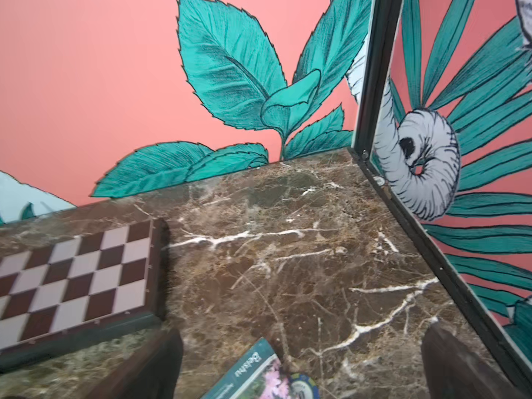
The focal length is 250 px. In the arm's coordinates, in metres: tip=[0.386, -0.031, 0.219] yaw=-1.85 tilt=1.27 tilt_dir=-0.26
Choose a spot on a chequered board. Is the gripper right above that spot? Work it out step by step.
Chequered board: pixel (23, 299)
Where the gripper would land: below the image
Offset right in the image ≈ -0.340 m
Offset up in the image ≈ 0.103 m
Image right, in the arm's axes = (cos(yaw), sin(yaw)) = (cos(-1.85), sin(-1.85)) = (-0.276, -0.961)
Image up, in the arm's axes = (-sin(yaw), cos(yaw)) = (0.961, -0.276)
Move = offset right · image right + offset up · image up = -0.340 · (-0.276, -0.961) + 0.103 · (0.961, -0.276) = (0.193, 0.298) m
Goal = tip + move = (0.386, -0.031) + (0.193, 0.298) = (0.579, 0.267) m
Distance to move = √(0.193² + 0.298²) = 0.355 m
Lined up (within 0.02 m)? 0.355 ≥ 0.02, so no
